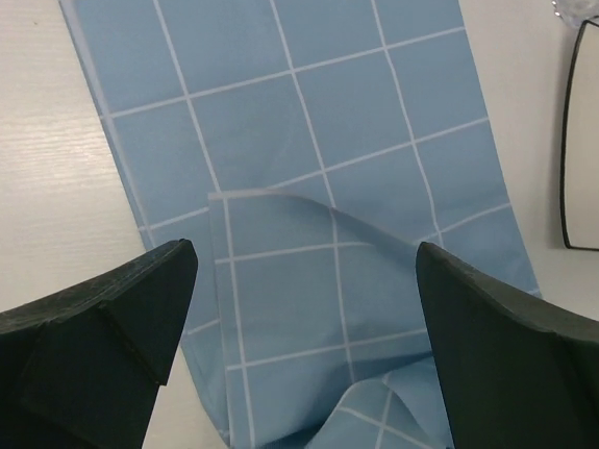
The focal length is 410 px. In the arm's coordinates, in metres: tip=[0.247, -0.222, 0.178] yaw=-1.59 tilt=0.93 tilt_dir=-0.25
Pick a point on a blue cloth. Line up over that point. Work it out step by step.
Blue cloth: pixel (288, 94)
Spot straight below the gripper: (249, 224)
Offset right in the picture: about 0.029 m
Offset up in the picture: about 0.102 m
Picture right, in the arm's axes = (cos(yaw), sin(yaw)) = (cos(-1.59), sin(-1.59)) = (-0.019, -1.000)
Picture up, in the arm's axes = (-sin(yaw), cos(yaw)) = (1.000, -0.019)
Move = offset right * picture right + offset up * picture up = 0.029 * (-0.019, -1.000) + 0.102 * (1.000, -0.019) = (0.101, -0.031) m
New position = tip + move = (0.247, -0.222) + (0.101, -0.031) = (0.348, -0.253) m
Length of the move = sqrt(0.101^2 + (-0.031)^2) = 0.106 m
Lined up to begin with (within 0.02 m)? 0.106 >= 0.02, so no
